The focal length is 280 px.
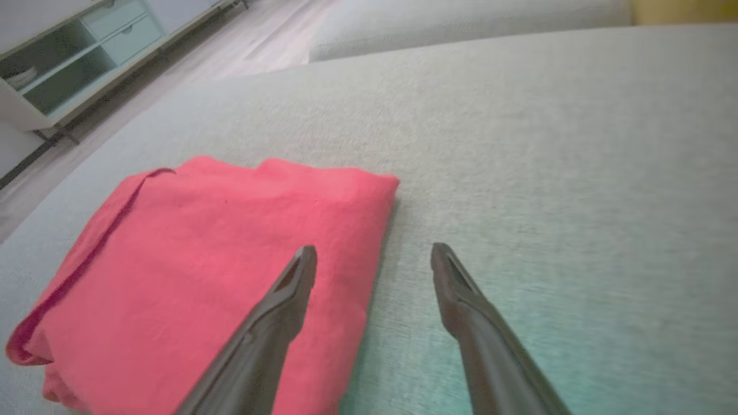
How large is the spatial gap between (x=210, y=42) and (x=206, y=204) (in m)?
2.647

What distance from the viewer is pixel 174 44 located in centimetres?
229.1

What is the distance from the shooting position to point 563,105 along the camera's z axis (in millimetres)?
190

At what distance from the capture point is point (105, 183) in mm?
316

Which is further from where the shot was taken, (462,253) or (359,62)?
(359,62)

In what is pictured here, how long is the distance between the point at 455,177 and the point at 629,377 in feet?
0.406

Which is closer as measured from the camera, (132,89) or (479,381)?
(479,381)

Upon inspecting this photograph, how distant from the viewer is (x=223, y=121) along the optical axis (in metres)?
0.319

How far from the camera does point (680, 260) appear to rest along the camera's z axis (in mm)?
119

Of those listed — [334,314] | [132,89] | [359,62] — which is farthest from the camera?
[132,89]

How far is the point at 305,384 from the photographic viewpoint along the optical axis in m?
0.114

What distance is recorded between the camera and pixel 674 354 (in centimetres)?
10.3

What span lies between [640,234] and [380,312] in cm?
12.9

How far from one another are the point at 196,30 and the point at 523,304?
129.83 inches

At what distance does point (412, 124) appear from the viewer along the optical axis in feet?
0.712

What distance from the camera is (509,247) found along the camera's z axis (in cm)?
14.2

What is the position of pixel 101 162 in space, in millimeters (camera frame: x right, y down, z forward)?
(-356, -90, 365)

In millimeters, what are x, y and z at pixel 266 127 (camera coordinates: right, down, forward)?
(-102, -101, 278)

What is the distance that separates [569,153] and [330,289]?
0.517 ft

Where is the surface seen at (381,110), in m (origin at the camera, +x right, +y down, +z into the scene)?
(0.010, -0.102, 0.241)

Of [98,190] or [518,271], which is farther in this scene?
[98,190]

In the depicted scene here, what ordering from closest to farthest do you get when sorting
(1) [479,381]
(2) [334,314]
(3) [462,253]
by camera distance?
(1) [479,381] < (2) [334,314] < (3) [462,253]

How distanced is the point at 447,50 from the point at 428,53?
0.020 m
